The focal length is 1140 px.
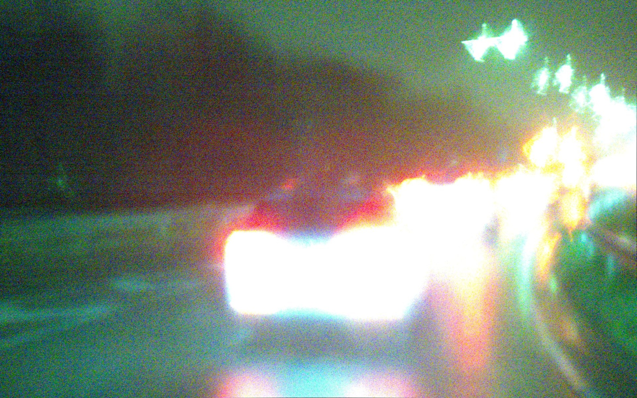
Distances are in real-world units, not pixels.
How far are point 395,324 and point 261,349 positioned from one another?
119 centimetres

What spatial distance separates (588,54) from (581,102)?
8.24 ft

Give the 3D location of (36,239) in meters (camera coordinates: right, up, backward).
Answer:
(-5.94, -0.95, -24.15)

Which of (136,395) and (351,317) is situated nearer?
(136,395)

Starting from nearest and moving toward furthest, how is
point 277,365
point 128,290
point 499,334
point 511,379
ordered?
point 511,379, point 277,365, point 499,334, point 128,290

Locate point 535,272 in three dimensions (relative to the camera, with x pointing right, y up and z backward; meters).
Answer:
(3.55, -1.24, -18.34)

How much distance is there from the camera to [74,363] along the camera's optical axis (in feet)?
31.4

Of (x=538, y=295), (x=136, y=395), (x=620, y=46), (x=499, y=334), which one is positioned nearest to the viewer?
(x=136, y=395)

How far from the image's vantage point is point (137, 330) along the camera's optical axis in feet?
37.5

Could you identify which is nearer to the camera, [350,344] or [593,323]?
[350,344]

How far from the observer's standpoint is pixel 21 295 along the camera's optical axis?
15050mm

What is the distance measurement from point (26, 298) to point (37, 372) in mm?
5847

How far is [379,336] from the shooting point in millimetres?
9702

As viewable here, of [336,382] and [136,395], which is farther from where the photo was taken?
[336,382]

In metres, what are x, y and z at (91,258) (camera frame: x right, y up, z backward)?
(-5.10, -1.43, -25.82)

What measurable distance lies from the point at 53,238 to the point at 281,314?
607 inches

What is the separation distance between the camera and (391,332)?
9.68m

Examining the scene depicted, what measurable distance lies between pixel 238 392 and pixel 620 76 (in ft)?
176

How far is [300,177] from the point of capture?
995 centimetres

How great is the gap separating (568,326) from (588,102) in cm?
4930

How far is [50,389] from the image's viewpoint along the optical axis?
8379 mm

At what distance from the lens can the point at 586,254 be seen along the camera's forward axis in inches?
809

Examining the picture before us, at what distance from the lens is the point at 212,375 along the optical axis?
354 inches
